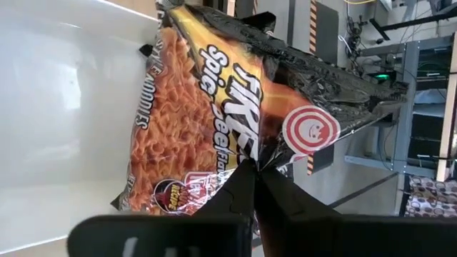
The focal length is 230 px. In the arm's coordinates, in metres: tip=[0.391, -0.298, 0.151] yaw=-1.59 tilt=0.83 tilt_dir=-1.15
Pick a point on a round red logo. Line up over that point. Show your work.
Round red logo: at (310, 130)
Going straight down, the gripper lands at: (133, 143)
Error right in the image ≈ 0.007 m
Error up in the image ≈ 0.019 m
Image right, in the arm's axes = (cos(yaw), sin(yaw)) = (cos(-1.59), sin(-1.59)) = (-0.019, -1.000)
Image up, in the arm's axes = (-sin(yaw), cos(yaw)) = (1.000, -0.019)
Move = error right × image right + error up × image up = 0.007 × (-0.019, -1.000) + 0.019 × (1.000, -0.019) = (0.019, -0.007) m
Target = tip + move = (0.391, -0.298) + (0.019, -0.007) = (0.410, -0.305) m
Distance to move = √(0.019² + (-0.007)²) = 0.02025 m
Lined up to begin with (within 0.02 m)? 0.02025 ≥ 0.02, so no
